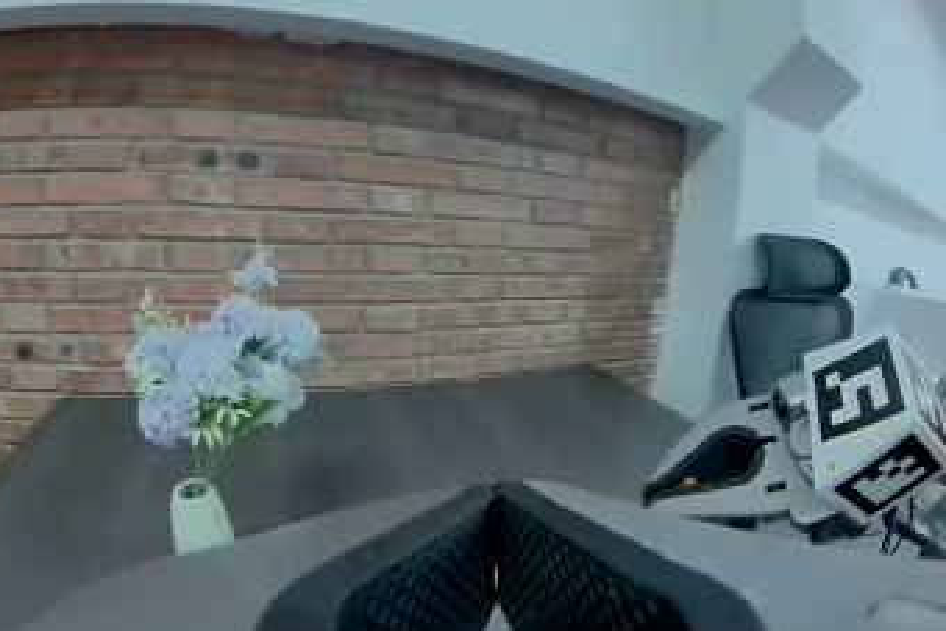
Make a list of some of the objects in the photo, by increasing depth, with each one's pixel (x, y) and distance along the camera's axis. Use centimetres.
blue artificial flower bouquet: [218, 379]; 25.4 cm
pale green vase: [201, 521]; 30.0 cm
black office chair: [799, 307]; 95.4 cm

